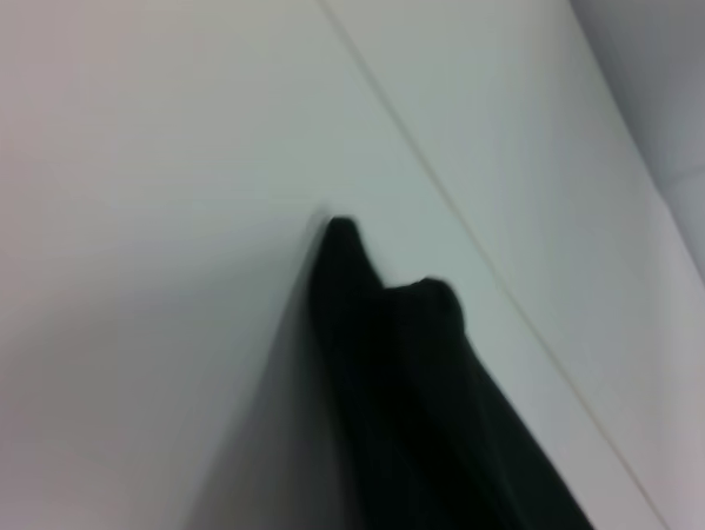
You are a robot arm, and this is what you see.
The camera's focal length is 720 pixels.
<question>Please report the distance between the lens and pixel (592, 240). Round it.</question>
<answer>0.62 m</answer>
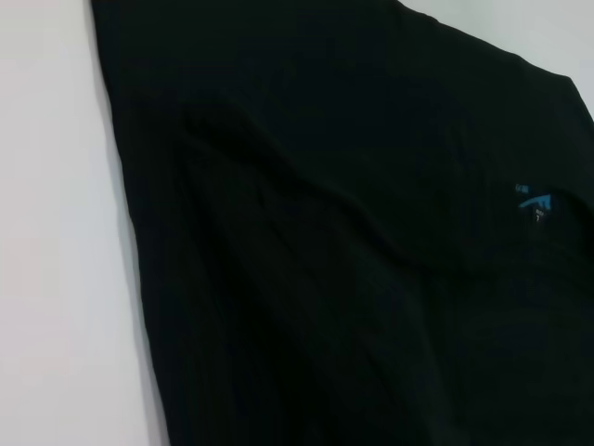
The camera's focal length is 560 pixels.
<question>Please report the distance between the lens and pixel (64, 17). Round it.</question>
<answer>0.25 m</answer>
